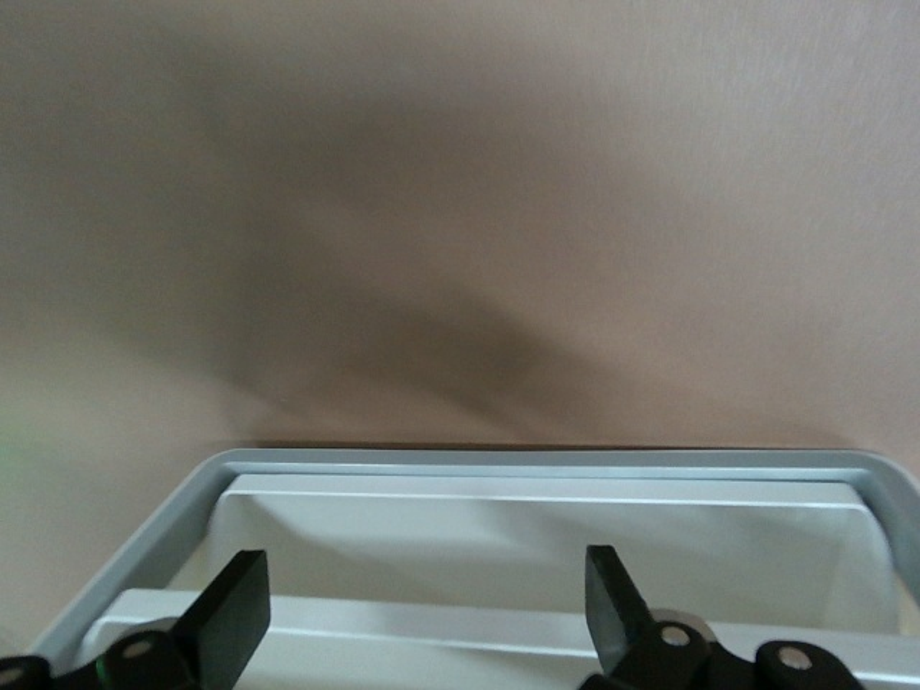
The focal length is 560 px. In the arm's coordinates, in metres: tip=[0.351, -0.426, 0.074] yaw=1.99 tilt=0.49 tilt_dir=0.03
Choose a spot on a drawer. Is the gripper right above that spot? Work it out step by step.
Drawer: pixel (546, 516)
Spot straight below the gripper: (475, 408)
Gap right in the picture: about 0.032 m
Gap up in the picture: about -0.029 m
Picture right, in the arm's axes = (cos(yaw), sin(yaw)) = (cos(1.99), sin(1.99)) = (-0.407, 0.913)
Picture up, in the arm's axes = (-sin(yaw), cos(yaw)) = (-0.913, -0.407)
Move = gap right * picture right + gap up * picture up = 0.032 * (-0.407, 0.913) + (-0.029) * (-0.913, -0.407) = (0.013, 0.041) m
Goal = tip + move = (0.351, -0.426) + (0.013, 0.041) = (0.364, -0.385) m
Distance to move = sqrt(0.013^2 + 0.041^2) = 0.043 m
Lined up (within 0.02 m)? 0.043 >= 0.02, so no
